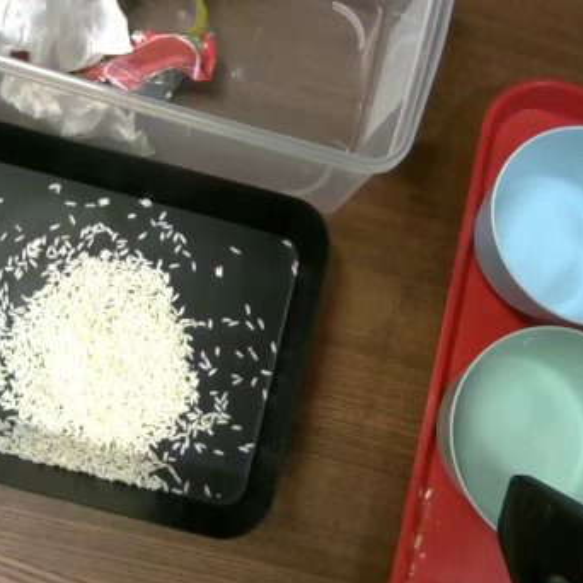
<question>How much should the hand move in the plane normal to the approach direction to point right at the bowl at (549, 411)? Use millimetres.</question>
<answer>192 mm to the right, 133 mm down</answer>
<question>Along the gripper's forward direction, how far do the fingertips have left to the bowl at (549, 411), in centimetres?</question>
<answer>20.6 cm</answer>
